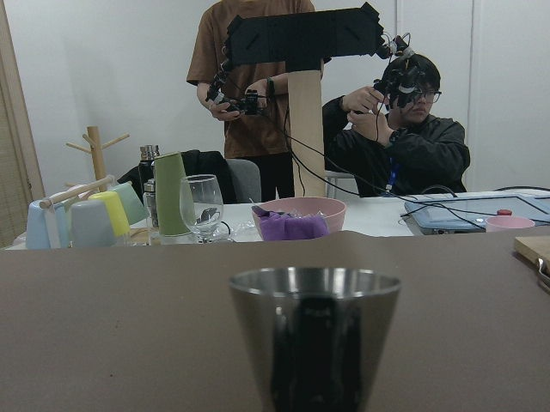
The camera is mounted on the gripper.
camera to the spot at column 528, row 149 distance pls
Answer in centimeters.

241.3

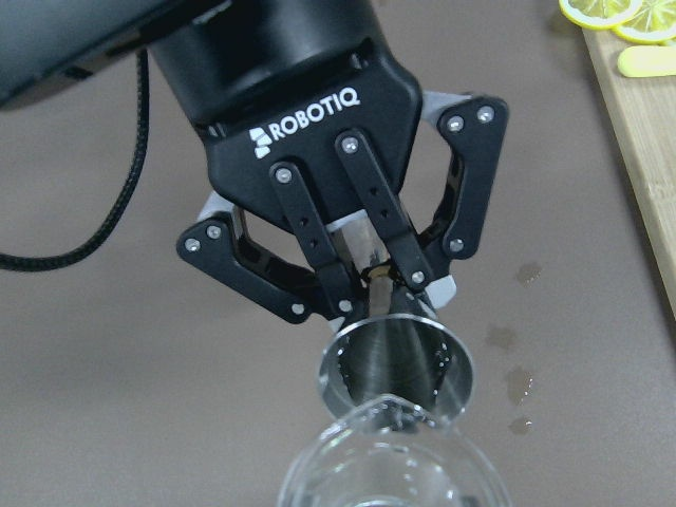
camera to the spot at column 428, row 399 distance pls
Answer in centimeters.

14.9

